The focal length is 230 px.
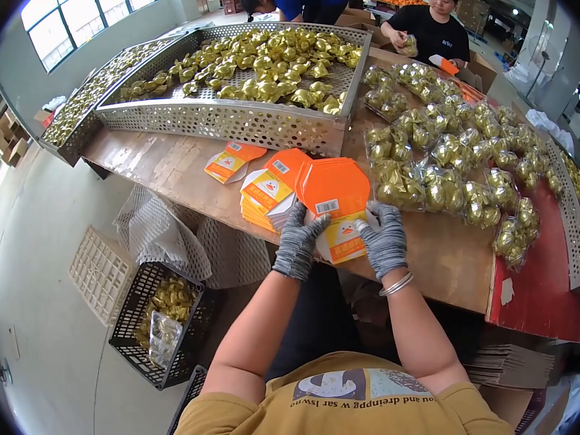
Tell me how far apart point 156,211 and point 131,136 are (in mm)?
409

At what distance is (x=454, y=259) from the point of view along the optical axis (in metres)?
0.398

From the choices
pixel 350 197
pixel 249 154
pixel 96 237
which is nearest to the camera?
pixel 350 197

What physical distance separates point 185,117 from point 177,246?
48.9cm

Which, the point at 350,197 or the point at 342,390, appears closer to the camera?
the point at 342,390

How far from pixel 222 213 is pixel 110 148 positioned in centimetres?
66.6

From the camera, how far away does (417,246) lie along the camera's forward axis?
421 mm

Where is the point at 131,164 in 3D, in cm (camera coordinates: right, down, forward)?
(-52.5, -17.8, 59.4)

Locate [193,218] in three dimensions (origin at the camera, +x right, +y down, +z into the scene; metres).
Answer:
(-0.442, 0.002, 0.962)

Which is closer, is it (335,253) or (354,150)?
(335,253)

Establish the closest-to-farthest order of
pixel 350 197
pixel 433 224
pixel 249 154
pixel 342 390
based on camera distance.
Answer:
pixel 342 390
pixel 350 197
pixel 433 224
pixel 249 154

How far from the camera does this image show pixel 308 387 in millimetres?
232

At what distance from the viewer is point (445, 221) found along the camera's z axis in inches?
17.20

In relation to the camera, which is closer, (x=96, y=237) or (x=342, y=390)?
(x=342, y=390)

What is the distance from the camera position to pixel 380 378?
229 mm

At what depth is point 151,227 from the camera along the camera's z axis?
2.825 ft

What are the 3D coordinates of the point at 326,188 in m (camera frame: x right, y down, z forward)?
(0.062, -0.049, 0.383)

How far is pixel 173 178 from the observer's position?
54.5cm

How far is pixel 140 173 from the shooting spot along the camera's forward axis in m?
0.568

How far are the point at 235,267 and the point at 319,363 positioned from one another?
1.993ft

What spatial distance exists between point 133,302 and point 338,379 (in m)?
0.829

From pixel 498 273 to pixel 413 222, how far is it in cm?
27.9

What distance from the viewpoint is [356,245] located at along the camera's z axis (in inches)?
15.25
